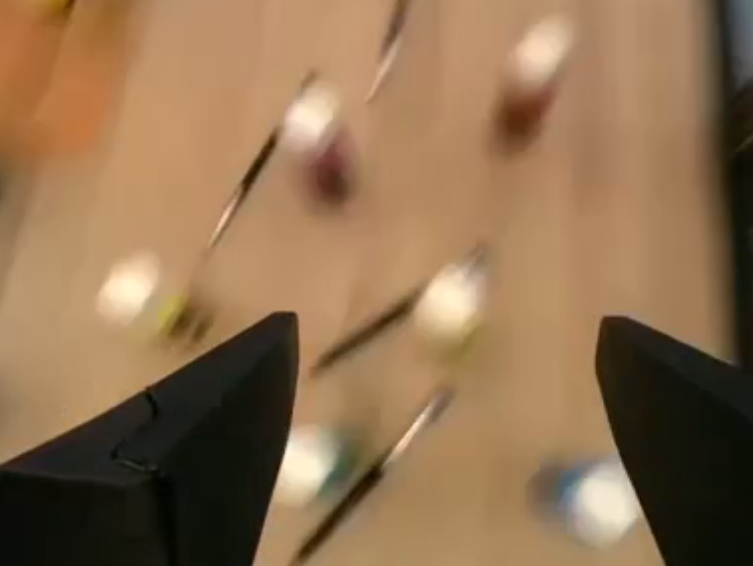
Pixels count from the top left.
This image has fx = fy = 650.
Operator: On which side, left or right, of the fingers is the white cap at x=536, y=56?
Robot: Right.
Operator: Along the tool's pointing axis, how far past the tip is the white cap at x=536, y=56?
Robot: Close to 27.7 cm.
